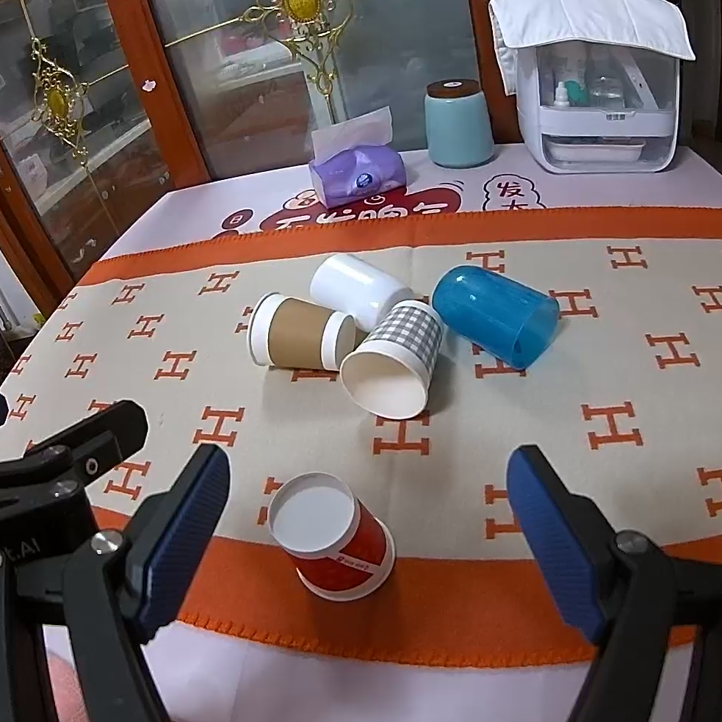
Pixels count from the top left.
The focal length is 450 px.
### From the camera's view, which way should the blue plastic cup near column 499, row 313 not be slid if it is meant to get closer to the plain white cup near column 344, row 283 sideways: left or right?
right

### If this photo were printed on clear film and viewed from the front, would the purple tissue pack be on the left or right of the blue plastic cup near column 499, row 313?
left

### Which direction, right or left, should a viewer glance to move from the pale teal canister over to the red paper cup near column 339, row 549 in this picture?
left

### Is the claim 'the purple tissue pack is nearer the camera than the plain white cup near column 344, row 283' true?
no

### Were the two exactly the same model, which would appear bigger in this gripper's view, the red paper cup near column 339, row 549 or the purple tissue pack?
the red paper cup

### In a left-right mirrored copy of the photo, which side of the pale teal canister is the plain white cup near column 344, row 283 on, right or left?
right

